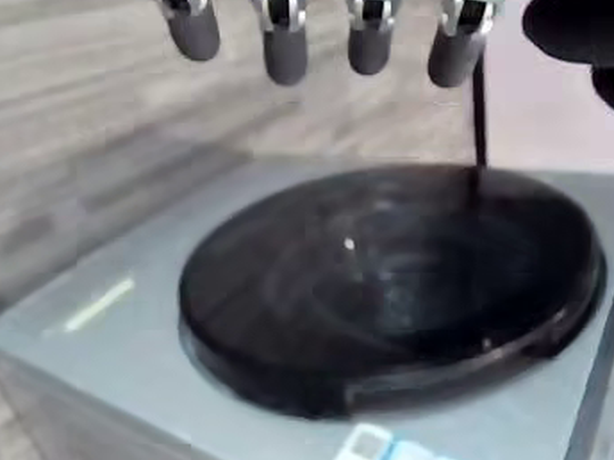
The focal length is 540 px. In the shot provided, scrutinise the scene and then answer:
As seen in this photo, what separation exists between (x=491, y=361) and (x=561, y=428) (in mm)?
64

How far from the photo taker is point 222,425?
1.469ft

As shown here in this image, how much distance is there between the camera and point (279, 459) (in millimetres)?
405

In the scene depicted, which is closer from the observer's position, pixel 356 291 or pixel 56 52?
pixel 356 291

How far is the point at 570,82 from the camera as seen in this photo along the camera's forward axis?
1669 millimetres

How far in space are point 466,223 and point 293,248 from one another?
0.204 meters

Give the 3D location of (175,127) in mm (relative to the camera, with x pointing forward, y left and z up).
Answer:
(859, 210, 165)

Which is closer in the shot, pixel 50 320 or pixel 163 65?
pixel 50 320

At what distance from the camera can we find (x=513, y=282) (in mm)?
502

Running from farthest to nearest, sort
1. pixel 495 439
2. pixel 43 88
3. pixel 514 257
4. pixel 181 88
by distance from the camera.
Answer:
pixel 181 88 → pixel 43 88 → pixel 514 257 → pixel 495 439

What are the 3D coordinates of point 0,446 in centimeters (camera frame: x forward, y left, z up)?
(71.1, 38.8, -27.4)

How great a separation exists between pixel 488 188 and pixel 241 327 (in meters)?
0.355

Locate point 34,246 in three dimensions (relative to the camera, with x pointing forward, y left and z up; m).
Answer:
(0.708, 0.352, -0.021)

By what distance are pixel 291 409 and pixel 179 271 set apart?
29.9cm

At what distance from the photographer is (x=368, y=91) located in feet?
4.287

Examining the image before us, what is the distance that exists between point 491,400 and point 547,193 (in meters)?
0.308

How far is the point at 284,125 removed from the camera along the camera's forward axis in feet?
3.498

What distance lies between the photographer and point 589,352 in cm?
41.2

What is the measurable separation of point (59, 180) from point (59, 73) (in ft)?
0.458

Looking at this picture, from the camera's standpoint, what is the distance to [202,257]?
62.0 centimetres

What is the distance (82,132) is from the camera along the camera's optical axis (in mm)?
739

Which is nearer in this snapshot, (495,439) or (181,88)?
(495,439)

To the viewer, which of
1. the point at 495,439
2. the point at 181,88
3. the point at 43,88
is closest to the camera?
the point at 495,439
